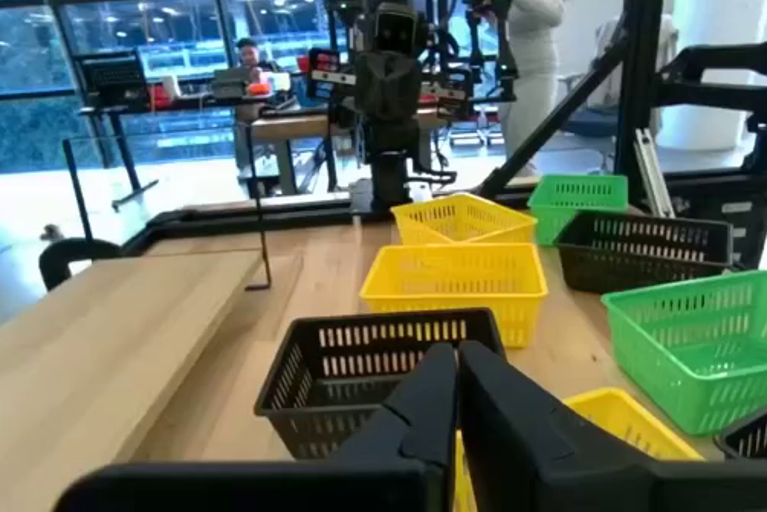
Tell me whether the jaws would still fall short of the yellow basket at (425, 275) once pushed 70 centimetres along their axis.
No.
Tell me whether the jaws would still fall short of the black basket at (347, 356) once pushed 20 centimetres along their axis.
Yes.
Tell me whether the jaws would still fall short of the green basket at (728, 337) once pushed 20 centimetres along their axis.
Yes.
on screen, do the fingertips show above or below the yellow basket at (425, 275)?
Below.
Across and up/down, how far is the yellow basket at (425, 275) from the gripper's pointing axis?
0.6 centimetres to the right; 11.2 centimetres down.
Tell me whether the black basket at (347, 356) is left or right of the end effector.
Left.
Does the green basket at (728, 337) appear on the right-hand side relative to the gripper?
Yes.
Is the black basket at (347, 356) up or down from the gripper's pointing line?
Down.
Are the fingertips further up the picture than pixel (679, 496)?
Yes.
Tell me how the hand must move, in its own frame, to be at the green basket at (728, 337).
25.9 centimetres to the right; 13.3 centimetres down; 27.8 centimetres forward.
